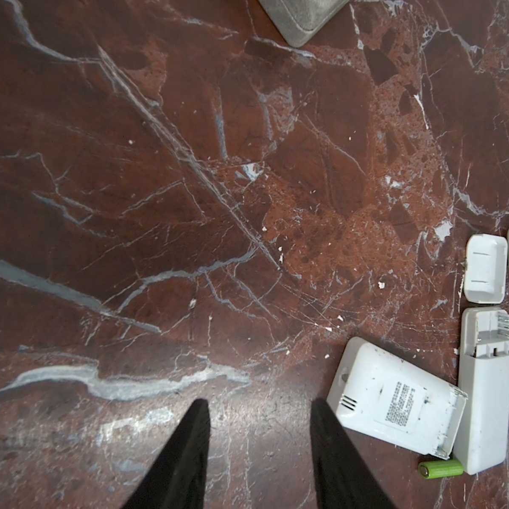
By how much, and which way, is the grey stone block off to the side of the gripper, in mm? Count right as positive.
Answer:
+24
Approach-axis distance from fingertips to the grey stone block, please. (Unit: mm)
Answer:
132
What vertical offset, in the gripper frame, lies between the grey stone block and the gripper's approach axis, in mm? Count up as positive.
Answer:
+125
